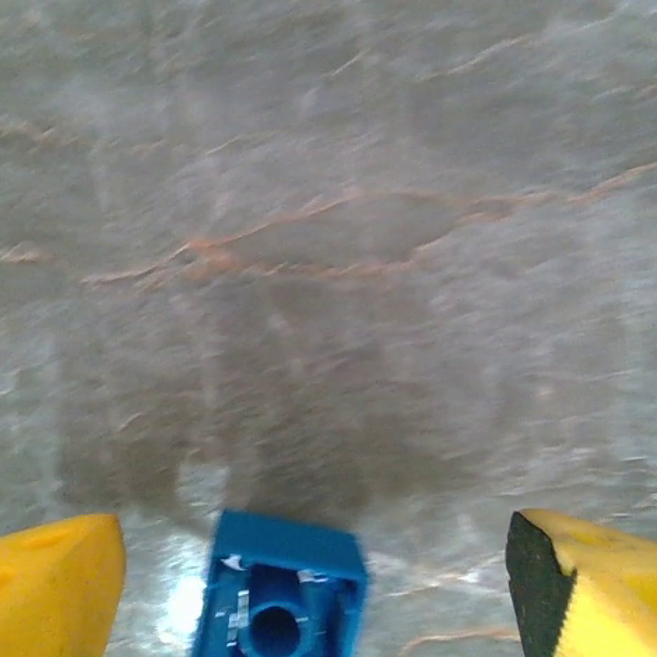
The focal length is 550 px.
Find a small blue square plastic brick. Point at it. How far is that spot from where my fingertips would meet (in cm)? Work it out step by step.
Where the fingertips would meet: at (309, 540), depth ≈ 9.4 cm
Small blue square plastic brick: at (285, 593), depth ≈ 10.7 cm
Forward = object depth - fingertip depth = 10.7 - 9.4 = 1.3 cm
Right of the fingertips ≈ -0.4 cm
Down from the fingertips ≈ 1.6 cm
Distance = sqrt(forward^2 + right^2 + down^2) = sqrt(1.3^2 + (-0.4)^2 + 1.6^2) = 2.1 cm
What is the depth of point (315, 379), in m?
0.125
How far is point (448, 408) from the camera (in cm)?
12.8
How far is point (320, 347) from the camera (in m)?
0.125
